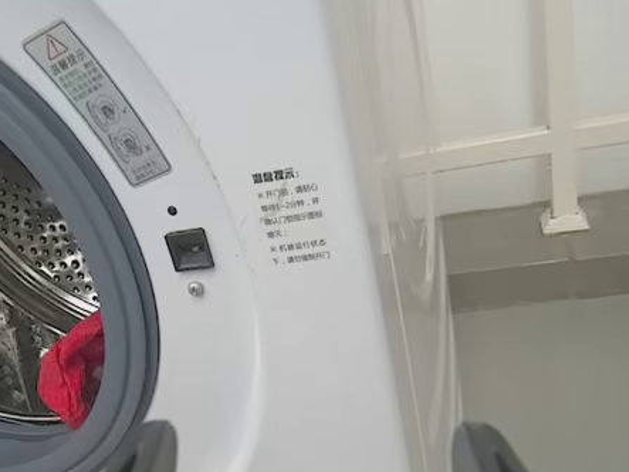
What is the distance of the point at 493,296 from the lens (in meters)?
1.083

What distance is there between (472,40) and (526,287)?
373 mm

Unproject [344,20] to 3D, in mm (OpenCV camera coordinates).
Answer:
(12, -84, 290)

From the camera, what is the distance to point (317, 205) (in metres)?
0.305

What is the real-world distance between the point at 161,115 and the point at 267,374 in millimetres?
134

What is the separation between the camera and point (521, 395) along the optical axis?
886mm

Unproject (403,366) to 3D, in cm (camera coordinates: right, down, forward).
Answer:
(4.7, 6.8, 35.9)

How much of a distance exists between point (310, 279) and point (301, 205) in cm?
3.6

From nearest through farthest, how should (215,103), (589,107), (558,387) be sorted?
(215,103) → (558,387) → (589,107)

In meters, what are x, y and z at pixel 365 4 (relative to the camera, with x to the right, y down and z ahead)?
(0.023, -0.103, 0.331)

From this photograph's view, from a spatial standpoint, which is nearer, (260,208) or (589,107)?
(260,208)

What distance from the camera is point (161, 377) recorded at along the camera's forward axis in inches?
15.05

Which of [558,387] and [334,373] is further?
[558,387]

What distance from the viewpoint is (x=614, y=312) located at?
3.359 ft

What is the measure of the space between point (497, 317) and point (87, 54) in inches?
34.82

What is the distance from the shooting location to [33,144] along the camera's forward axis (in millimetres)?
329

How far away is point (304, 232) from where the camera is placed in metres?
0.311

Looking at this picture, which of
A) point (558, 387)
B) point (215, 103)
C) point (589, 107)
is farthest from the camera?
point (589, 107)

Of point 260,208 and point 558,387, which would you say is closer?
point 260,208

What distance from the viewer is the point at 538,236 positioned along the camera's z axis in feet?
3.647

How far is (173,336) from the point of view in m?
0.369

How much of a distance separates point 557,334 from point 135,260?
788 millimetres

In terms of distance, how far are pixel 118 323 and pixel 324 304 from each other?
0.386ft
